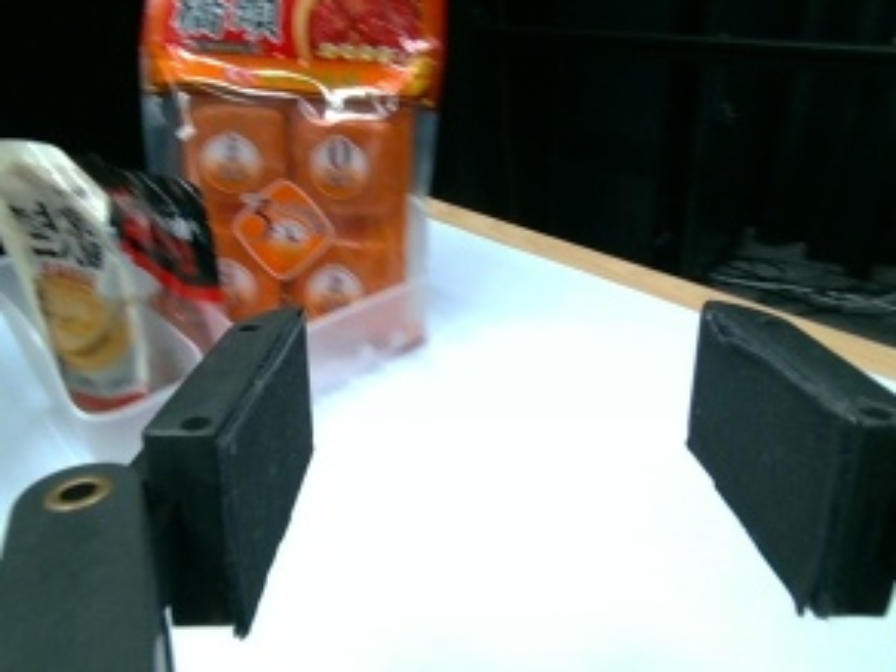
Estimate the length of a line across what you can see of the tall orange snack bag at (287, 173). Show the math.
Real size: about 15.6 cm
Edges: (179, 173), (428, 173)
Size in pixels = 428 - 179 = 249 px
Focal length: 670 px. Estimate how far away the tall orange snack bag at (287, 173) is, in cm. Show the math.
Depth = focal length * real size / size in pixels = 670 * 15.6 / 249 = 42.0 cm
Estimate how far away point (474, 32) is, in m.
1.513
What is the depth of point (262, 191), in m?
0.416
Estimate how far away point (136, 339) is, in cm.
34.4
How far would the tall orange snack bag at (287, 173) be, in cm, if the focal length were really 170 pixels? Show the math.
Depth = focal length * real size / size in pixels = 170 * 15.6 / 249 = 10.7 cm
